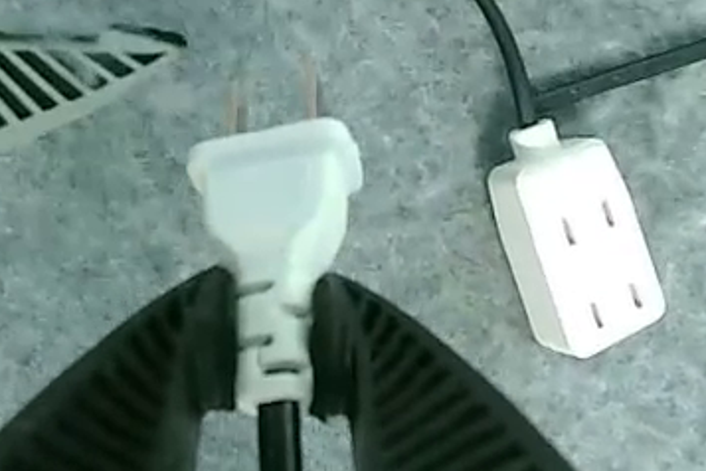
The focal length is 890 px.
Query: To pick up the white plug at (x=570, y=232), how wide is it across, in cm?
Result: 3.2 cm
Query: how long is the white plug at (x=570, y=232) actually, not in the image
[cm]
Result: 5.5 cm
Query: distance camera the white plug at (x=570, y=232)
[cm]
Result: 21.2 cm
